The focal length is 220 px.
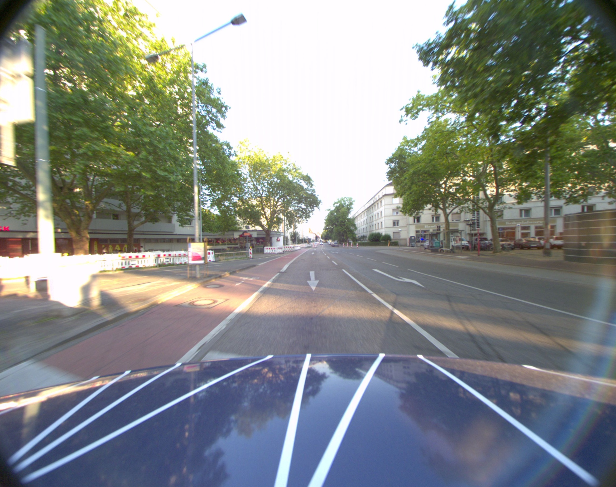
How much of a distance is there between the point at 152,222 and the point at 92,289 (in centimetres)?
3155

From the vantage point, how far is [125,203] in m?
25.6

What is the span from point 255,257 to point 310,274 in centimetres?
1582

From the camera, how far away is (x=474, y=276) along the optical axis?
34.4 ft

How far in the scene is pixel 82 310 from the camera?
180 inches

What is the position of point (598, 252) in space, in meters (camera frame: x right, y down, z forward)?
(14.28, 0.32, 10.66)

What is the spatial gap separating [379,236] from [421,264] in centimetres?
3966

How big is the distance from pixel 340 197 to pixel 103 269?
6958 centimetres

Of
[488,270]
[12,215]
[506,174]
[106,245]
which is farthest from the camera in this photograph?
[106,245]

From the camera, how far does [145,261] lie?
19335mm

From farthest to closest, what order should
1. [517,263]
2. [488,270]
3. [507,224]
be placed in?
1. [507,224]
2. [517,263]
3. [488,270]

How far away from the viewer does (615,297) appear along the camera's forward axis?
6.53 m

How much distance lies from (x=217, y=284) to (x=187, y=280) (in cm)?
132

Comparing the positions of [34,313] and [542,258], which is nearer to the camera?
[34,313]

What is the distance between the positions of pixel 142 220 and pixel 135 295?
3313 cm

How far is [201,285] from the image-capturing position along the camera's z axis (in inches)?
326

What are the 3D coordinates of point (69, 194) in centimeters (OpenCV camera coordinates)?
(-1681, -362, 1519)

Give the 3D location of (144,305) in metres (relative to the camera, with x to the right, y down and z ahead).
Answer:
(-4.27, 1.54, 5.61)

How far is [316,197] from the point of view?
115 feet

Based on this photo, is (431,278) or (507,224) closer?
(431,278)

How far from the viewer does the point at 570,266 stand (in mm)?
11759

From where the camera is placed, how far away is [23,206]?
19.2m
